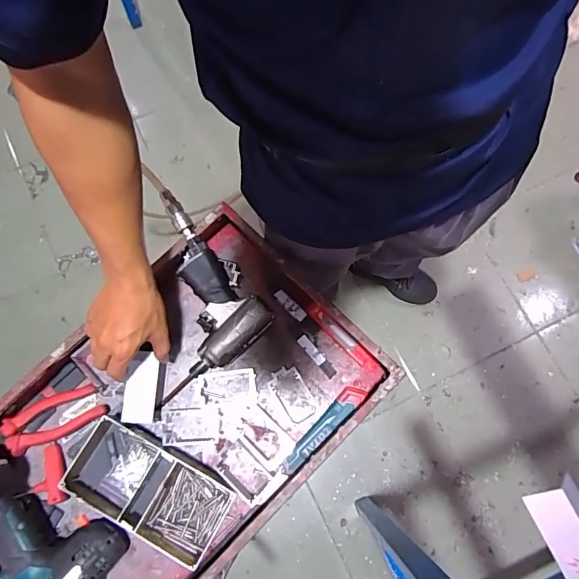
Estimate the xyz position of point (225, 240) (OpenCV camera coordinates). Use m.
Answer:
(-0.100, -0.074, 0.688)

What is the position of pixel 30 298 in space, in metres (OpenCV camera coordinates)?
(-0.797, 0.029, 1.341)

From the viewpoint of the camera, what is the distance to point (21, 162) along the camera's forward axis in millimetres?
1440

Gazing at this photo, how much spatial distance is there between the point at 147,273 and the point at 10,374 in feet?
3.511

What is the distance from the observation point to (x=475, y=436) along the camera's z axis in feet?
3.997

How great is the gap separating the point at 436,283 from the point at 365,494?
0.647m

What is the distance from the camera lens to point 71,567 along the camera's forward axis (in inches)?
20.14

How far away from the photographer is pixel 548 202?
56.12 inches

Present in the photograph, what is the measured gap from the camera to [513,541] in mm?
1120

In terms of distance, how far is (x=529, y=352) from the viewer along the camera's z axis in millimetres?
1296

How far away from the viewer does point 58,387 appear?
62.2 cm

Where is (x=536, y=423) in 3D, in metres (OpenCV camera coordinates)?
(0.692, 0.377, 1.228)

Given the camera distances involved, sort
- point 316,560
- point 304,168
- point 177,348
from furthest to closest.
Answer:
point 316,560, point 177,348, point 304,168

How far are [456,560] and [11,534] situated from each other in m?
1.045

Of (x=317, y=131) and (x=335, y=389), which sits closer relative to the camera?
(x=317, y=131)

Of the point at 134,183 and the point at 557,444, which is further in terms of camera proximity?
the point at 557,444

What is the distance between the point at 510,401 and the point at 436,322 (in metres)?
0.302

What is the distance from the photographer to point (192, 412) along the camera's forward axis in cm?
61.3

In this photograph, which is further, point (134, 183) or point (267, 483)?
point (267, 483)

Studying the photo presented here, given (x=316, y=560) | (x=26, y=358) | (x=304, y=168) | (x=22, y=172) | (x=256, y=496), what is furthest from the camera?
(x=22, y=172)

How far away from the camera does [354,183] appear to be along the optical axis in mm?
424

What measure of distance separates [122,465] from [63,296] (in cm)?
92.0

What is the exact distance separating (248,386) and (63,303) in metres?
0.957
